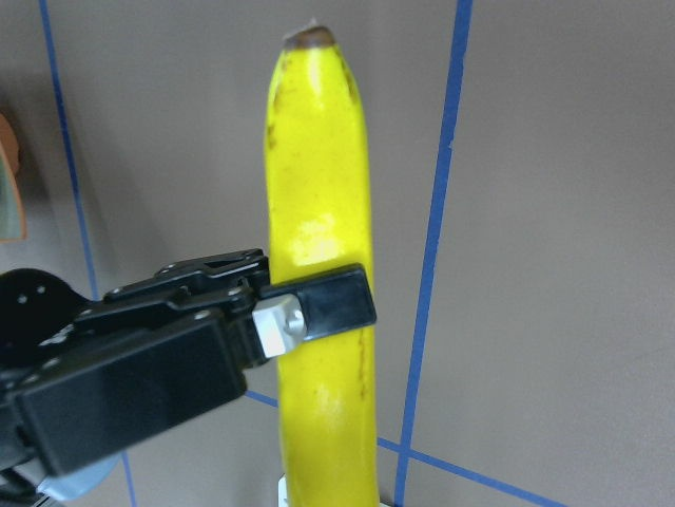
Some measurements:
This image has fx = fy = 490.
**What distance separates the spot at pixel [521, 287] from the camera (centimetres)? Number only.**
35.8

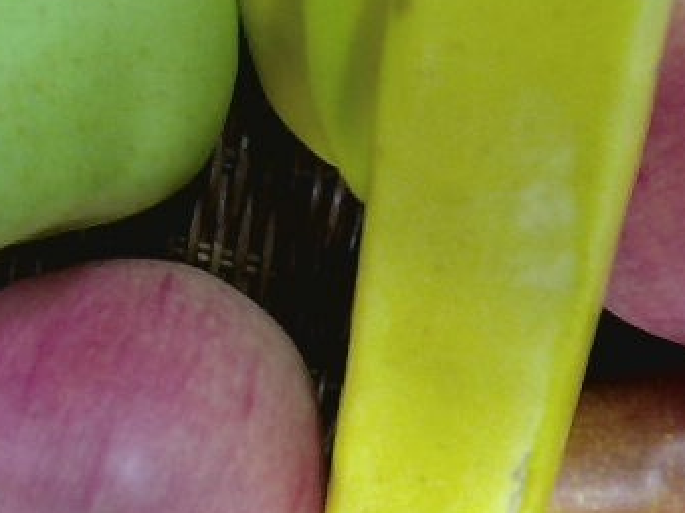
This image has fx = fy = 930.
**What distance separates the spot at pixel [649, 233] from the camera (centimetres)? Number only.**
15.4

